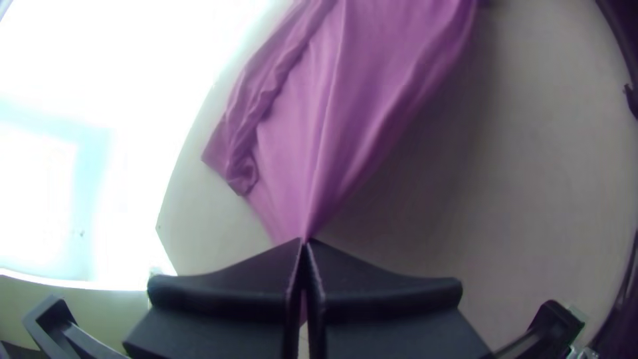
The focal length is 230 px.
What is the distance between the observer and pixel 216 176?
0.353 m

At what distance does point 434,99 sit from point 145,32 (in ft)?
1.966

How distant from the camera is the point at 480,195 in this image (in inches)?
5.99

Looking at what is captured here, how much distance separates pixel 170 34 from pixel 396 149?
1.863 ft

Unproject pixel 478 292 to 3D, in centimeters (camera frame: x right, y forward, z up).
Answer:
(14.9, 13.5, -9.2)

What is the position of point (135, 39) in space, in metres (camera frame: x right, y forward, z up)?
(-0.393, 0.351, 0.340)

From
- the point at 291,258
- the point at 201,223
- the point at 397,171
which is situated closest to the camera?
the point at 291,258

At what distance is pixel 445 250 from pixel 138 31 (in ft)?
2.234

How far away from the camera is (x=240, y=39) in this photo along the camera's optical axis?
0.427 m

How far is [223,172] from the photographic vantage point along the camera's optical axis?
0.339 meters

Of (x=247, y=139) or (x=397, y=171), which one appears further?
(x=247, y=139)

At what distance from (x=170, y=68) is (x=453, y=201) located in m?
0.621

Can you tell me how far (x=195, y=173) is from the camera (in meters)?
0.397

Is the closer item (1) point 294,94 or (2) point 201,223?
(1) point 294,94

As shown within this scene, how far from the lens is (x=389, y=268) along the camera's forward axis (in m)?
0.186

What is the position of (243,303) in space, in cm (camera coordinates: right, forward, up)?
(-1.1, 3.7, -2.2)

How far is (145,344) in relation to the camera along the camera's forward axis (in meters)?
0.027

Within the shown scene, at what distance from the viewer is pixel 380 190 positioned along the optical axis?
0.675ft

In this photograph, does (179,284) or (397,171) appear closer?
(179,284)

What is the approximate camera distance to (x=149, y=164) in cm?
52.9

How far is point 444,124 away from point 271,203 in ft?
0.689

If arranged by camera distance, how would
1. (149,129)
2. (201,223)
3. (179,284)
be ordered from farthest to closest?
(149,129) > (201,223) > (179,284)

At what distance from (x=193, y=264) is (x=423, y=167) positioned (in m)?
0.379
